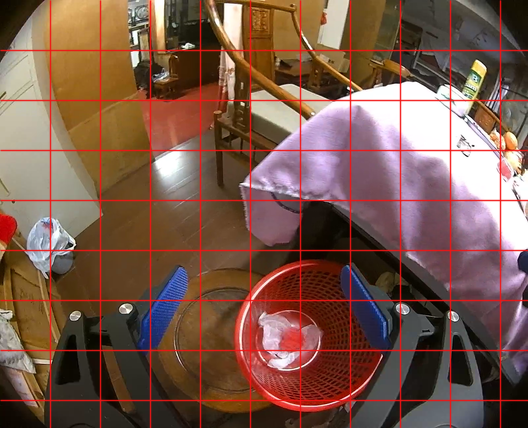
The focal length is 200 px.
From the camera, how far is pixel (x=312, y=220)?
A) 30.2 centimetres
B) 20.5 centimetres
A
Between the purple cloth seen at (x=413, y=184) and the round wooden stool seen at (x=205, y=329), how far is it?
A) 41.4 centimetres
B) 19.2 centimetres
A
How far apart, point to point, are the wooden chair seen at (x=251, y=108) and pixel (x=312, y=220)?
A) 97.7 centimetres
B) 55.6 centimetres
B
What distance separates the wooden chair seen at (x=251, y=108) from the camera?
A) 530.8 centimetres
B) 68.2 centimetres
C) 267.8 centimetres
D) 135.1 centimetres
B
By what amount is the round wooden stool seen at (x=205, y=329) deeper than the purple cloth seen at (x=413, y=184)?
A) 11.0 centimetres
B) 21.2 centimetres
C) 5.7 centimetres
B
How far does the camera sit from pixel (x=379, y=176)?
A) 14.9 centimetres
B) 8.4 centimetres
A
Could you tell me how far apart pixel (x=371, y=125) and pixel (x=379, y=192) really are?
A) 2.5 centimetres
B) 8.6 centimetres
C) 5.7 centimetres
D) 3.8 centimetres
C
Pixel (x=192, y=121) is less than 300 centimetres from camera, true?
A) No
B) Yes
B
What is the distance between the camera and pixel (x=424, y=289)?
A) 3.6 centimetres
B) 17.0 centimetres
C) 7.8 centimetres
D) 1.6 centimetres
B
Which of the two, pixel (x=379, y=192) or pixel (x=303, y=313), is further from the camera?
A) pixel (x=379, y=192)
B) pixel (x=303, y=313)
B
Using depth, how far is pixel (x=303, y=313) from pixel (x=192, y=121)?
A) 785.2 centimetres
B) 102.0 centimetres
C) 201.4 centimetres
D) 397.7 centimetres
C
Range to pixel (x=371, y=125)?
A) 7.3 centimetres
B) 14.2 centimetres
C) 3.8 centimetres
B
